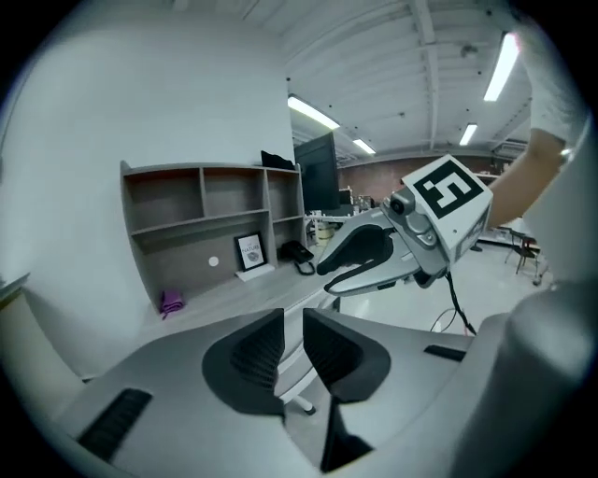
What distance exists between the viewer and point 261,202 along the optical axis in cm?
75.1

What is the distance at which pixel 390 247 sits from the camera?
0.453ft

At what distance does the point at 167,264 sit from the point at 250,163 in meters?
0.68

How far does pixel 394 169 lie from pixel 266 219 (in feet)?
18.27

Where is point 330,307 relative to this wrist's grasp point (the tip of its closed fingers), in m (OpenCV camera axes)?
(0.197, 0.372, 0.697)

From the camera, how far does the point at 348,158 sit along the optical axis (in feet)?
15.75

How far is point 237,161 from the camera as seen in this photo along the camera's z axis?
0.68 metres

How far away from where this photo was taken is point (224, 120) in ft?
1.90

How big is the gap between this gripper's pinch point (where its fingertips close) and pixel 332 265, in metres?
0.08

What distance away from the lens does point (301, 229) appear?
0.96 meters

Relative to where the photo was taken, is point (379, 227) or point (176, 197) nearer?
point (379, 227)

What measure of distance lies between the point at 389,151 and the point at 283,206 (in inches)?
213.59

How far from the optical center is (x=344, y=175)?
5.45m

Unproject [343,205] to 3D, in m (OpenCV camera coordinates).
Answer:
(0.962, -0.685, 2.811)

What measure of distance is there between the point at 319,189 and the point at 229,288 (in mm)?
1113

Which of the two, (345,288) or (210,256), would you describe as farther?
(210,256)

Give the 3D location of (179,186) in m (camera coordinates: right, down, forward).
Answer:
(-0.521, -0.235, 0.501)

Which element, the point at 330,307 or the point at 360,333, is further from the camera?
the point at 330,307

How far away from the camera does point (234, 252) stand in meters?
0.74

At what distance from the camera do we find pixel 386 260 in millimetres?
131

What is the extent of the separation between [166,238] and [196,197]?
23.1cm

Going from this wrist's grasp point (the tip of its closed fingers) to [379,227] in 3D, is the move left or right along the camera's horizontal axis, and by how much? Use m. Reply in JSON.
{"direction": "right", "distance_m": 0.091}

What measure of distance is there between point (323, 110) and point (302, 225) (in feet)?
9.25

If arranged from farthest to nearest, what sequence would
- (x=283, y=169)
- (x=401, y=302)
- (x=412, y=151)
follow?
(x=412, y=151)
(x=401, y=302)
(x=283, y=169)

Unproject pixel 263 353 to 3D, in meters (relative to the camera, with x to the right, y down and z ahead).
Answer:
(-0.021, 0.073, 0.074)

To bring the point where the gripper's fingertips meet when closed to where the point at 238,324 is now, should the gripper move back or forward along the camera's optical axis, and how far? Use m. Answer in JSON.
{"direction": "back", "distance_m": 0.039}

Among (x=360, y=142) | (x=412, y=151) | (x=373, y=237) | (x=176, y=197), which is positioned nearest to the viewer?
(x=373, y=237)
